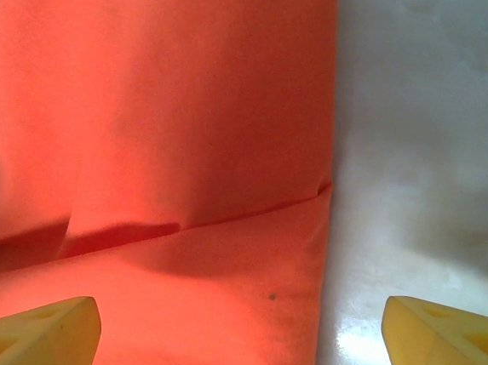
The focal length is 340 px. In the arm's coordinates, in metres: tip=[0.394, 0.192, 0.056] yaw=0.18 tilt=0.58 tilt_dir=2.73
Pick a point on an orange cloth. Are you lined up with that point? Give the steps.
Orange cloth: pixel (149, 117)
Spot straight below the gripper: (283, 274)
Offset right in the picture: about -0.053 m
Offset up in the picture: about 0.057 m
Picture right, in the arm's axes = (cos(yaw), sin(yaw)) = (cos(0.18), sin(0.18)) = (0.984, 0.179)
Picture up, in the arm's axes = (-sin(yaw), cos(yaw)) = (-0.179, 0.984)
Move = offset right * picture right + offset up * picture up = -0.053 * (0.984, 0.179) + 0.057 * (-0.179, 0.984) = (-0.062, 0.047) m
New position = tip + move = (0.394, 0.192) + (-0.062, 0.047) = (0.332, 0.239) m
Length of the move = sqrt((-0.062)^2 + 0.047^2) = 0.078 m
Lined up (within 0.02 m)? 0.078 >= 0.02, so no
